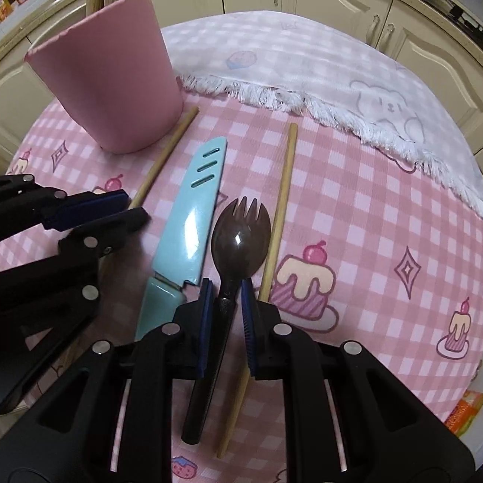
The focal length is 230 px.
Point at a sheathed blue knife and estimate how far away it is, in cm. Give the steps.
Position in the image: (195, 211)
Endpoints: (161, 233), (207, 245)
Size in the image = √((207 − 161)² + (245 − 233)²) = 48 px
Real size ≈ 2.9 cm
Depth = focal length × real size ÷ size in the image = 230 × 2.9 ÷ 48 = 13.9 cm
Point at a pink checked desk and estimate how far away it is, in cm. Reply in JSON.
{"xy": [356, 193], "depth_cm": 13.5}
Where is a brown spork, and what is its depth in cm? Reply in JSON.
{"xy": [240, 233], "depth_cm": 12.8}
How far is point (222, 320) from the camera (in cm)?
11.7
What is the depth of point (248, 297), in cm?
10.3
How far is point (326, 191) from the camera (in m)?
0.137
